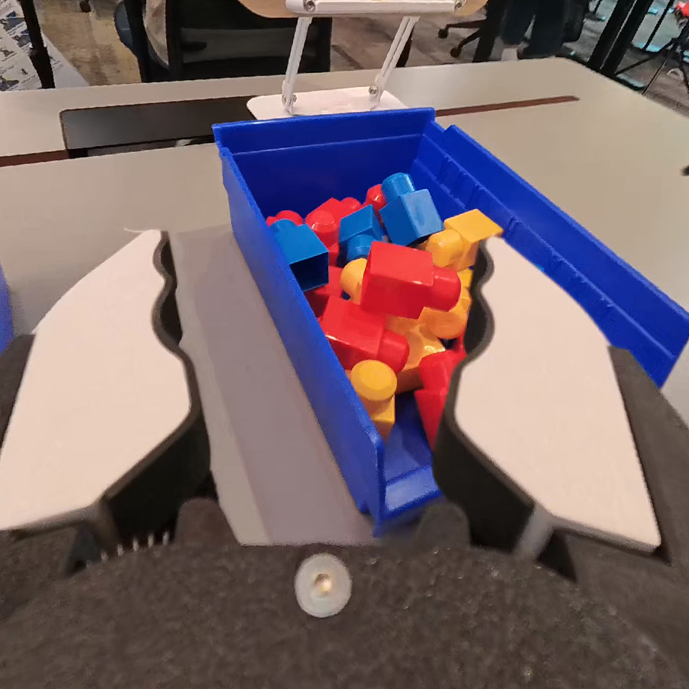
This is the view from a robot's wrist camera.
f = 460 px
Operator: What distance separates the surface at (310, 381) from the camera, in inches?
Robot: 11.7 in.
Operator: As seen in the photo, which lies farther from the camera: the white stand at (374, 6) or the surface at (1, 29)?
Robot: The surface at (1, 29).
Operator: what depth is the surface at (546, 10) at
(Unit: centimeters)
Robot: 253.6 cm.
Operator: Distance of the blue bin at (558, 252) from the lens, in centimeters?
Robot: 33.7 cm.
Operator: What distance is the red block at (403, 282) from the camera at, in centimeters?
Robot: 26.8 cm.
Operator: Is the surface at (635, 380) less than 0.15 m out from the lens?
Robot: Yes.
